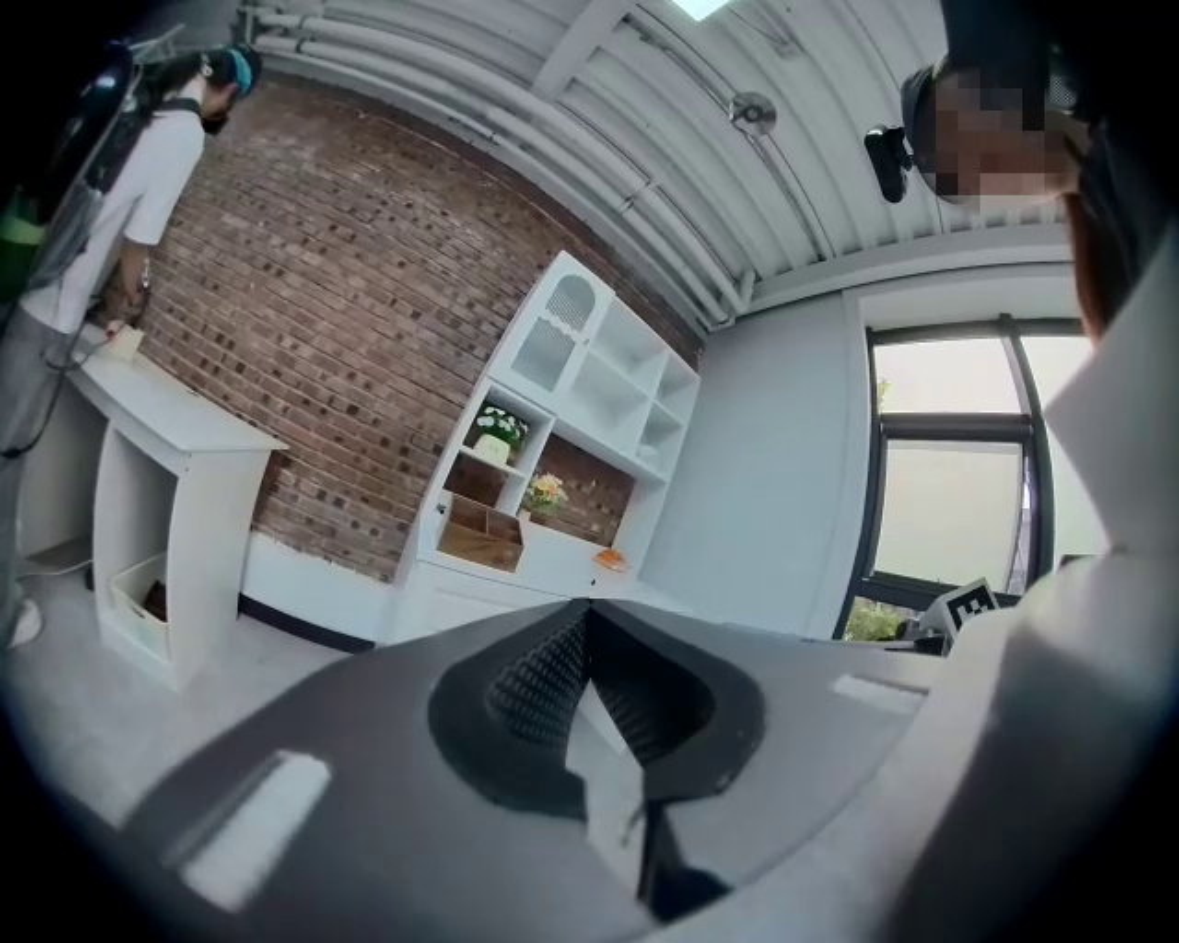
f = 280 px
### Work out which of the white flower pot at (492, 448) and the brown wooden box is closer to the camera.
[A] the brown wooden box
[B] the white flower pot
A

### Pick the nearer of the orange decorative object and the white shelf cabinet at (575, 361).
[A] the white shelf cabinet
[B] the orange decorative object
A

